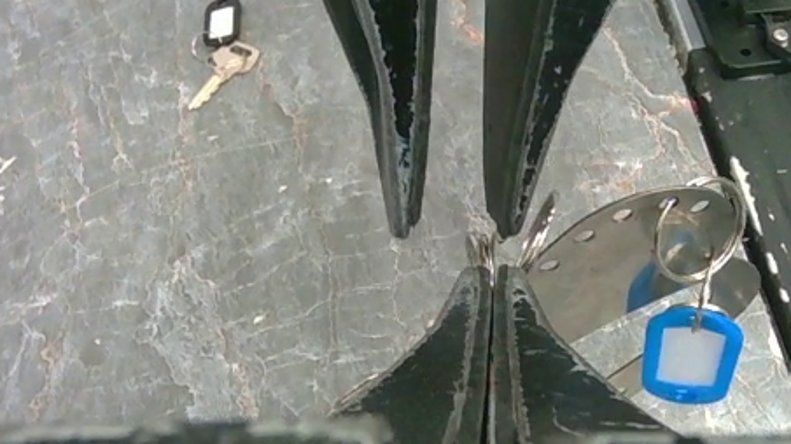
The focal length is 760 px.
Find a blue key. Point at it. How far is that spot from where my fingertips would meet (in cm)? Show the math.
Where the fingertips would meet: at (493, 284), depth ≈ 14.9 cm
Blue key: at (690, 360), depth ≈ 17.5 cm
Ahead = object depth - fingertip depth = 17.5 - 14.9 = 2.6 cm
Right of the fingertips ≈ 4.5 cm
Down from the fingertips ≈ 2.1 cm
Straight-line distance = sqrt(ahead^2 + right^2 + down^2) = sqrt(2.6^2 + 4.5^2 + 2.1^2) = 5.6 cm
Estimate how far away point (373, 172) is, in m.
0.388
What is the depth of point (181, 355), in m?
0.335
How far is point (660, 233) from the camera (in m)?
0.154
